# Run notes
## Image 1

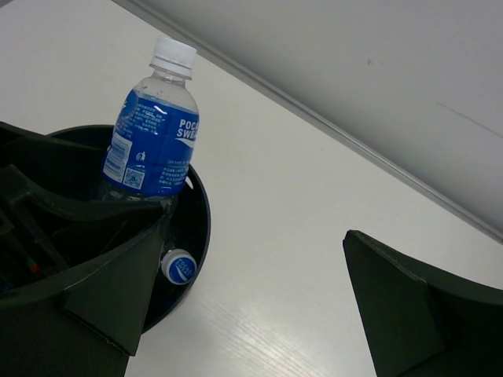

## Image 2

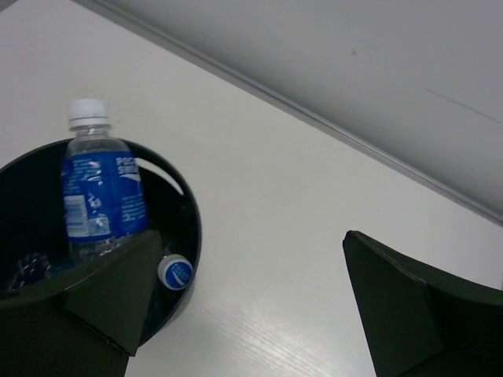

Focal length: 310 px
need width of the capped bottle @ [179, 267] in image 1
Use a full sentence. The breadth of the capped bottle @ [179, 267] in image 1 is about 3.5 cm.
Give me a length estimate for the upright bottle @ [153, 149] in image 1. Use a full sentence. The span of the upright bottle @ [153, 149] in image 1 along its longest direction is 11.5 cm.
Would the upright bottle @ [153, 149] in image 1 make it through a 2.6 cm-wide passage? Nope
